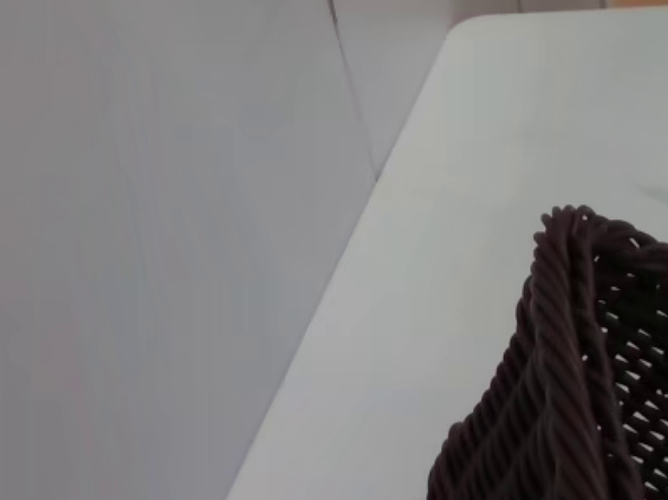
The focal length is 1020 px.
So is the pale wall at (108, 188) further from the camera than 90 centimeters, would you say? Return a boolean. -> False
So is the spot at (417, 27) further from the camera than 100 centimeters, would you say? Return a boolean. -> False
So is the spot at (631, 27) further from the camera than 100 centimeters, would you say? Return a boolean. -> False
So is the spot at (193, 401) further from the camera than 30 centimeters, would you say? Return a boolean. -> True
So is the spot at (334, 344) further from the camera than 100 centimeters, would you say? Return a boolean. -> False
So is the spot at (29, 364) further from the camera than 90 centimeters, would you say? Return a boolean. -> False
